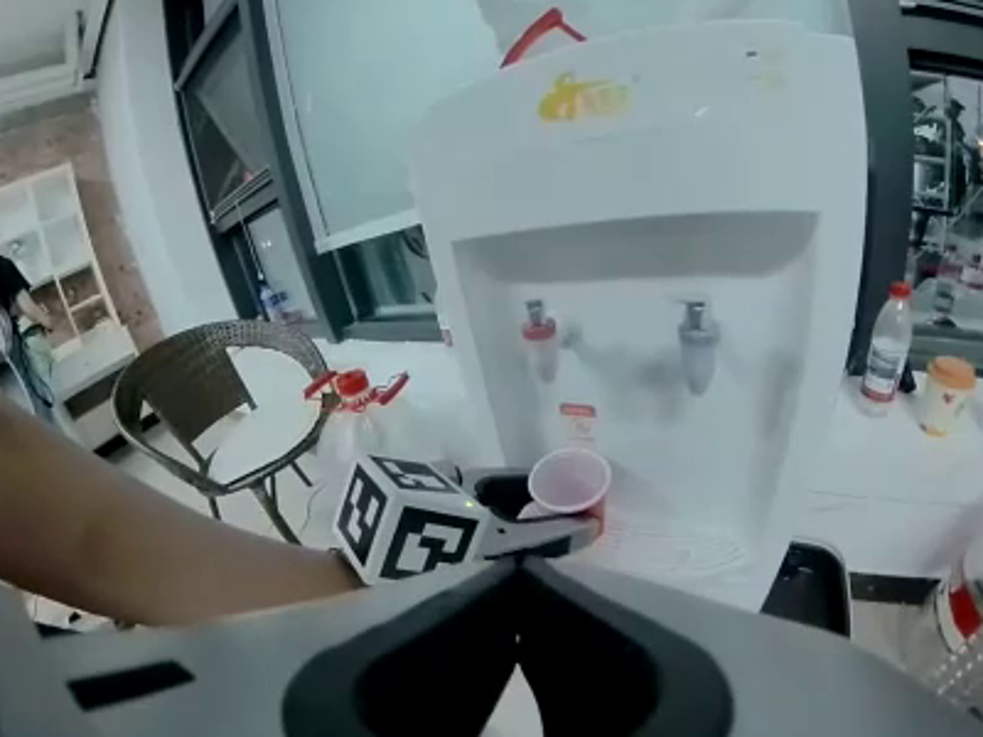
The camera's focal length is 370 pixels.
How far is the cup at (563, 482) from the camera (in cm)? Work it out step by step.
Physical span ≈ 7.2 cm
Endpoints: (530, 480), (608, 487)
Span in the image = √((608 - 530)² + (487 - 480)²) = 78 px
Distance = focal length × physical span / span in the image = 370 × 7.2 / 78 = 34.2 cm
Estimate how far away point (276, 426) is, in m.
0.83
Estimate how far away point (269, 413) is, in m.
0.90
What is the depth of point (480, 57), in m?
0.75
